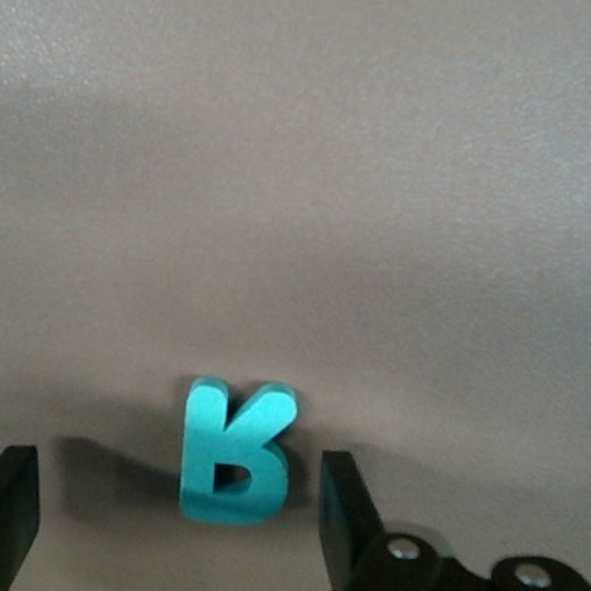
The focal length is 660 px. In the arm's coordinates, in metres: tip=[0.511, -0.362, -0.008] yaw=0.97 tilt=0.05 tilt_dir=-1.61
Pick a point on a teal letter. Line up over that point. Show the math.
Teal letter: at (237, 451)
Where the gripper would land: (178, 496)
Error right in the image ≈ 0.015 m
Error up in the image ≈ 0.017 m
Image right, in the arm's axes = (cos(yaw), sin(yaw)) = (cos(0.97), sin(0.97)) = (0.565, 0.825)
Image up, in the arm's axes = (-sin(yaw), cos(yaw)) = (-0.825, 0.565)
Move = error right × image right + error up × image up = 0.015 × (0.565, 0.825) + 0.017 × (-0.825, 0.565) = (-0.006, 0.022) m
Target = tip + move = (0.511, -0.362) + (-0.006, 0.022) = (0.505, -0.340) m
Length of the move = √((-0.006)² + 0.022²) = 0.023 m
Lined up before moving (within 0.02 m)? 0.023 ≥ 0.02, so no
